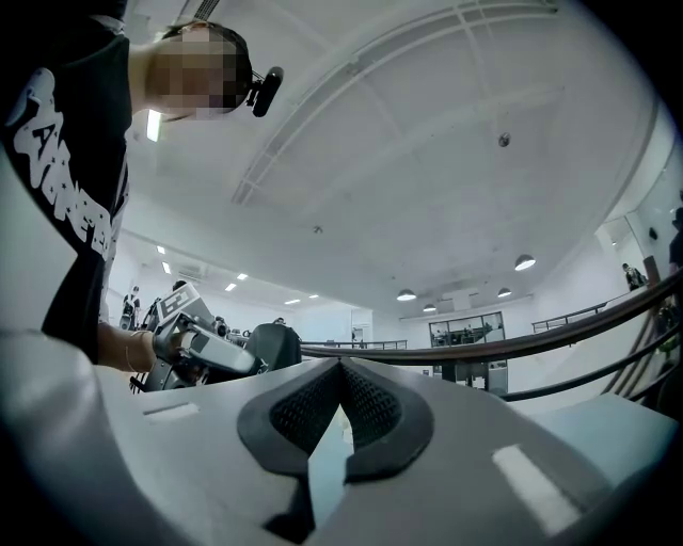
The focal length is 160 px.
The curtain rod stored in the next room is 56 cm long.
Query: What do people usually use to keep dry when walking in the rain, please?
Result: An umbrella or a raincoat
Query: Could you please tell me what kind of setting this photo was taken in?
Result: A large indoor room
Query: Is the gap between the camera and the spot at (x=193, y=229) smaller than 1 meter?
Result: No
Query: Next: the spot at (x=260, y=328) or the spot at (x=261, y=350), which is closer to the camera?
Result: The spot at (x=261, y=350)
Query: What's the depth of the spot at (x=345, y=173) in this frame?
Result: 2.52 meters
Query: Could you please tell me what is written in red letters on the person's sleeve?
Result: The lettering on the person's dark sleeve is white or pale grey, not red.
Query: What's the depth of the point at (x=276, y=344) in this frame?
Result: 0.16 meters
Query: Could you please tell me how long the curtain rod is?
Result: 56 cm
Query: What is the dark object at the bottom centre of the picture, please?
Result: It is a pair of dark gripper fingers with a textured inner surface.
